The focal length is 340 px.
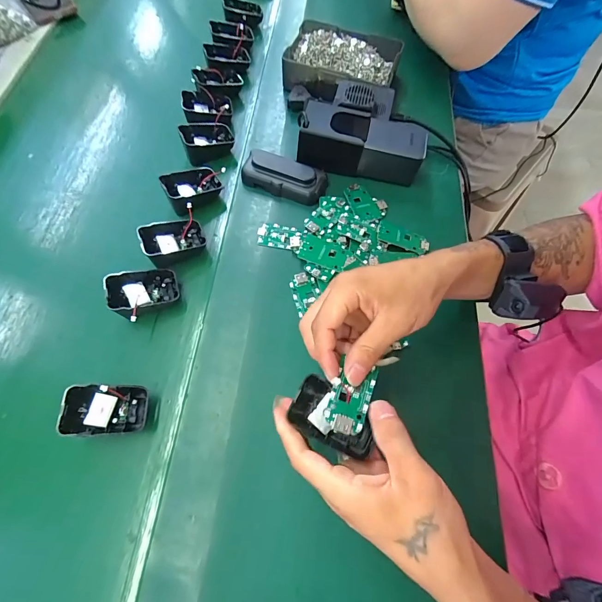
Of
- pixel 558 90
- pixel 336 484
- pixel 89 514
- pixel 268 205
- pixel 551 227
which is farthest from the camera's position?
pixel 89 514

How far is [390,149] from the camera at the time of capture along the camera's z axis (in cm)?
41.0

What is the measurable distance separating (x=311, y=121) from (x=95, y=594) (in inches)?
41.28

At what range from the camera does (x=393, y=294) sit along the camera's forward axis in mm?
258

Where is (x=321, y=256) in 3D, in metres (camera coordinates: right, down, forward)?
(0.023, -0.051, 0.388)

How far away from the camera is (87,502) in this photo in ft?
2.750

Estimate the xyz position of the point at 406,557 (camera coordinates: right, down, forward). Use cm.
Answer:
(6.3, 15.3, 20.1)

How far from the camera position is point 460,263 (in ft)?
0.920

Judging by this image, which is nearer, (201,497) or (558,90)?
(201,497)

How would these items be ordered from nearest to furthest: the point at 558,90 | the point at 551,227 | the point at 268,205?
the point at 551,227 < the point at 268,205 < the point at 558,90

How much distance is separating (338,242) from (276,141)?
0.624ft

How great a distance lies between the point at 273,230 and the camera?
1.350 feet

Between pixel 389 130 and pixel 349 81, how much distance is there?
0.110 meters

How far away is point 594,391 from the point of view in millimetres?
301

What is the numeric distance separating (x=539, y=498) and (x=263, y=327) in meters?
0.326

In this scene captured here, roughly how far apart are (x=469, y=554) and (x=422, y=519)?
0.032 m

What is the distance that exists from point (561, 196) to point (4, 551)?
85.00 inches

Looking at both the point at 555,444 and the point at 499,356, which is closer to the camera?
the point at 555,444

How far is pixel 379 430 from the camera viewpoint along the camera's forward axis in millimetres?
235

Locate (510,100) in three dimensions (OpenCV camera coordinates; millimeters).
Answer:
(369, -352, 593)

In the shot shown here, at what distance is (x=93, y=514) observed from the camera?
834 millimetres

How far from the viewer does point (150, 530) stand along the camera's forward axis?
292 mm
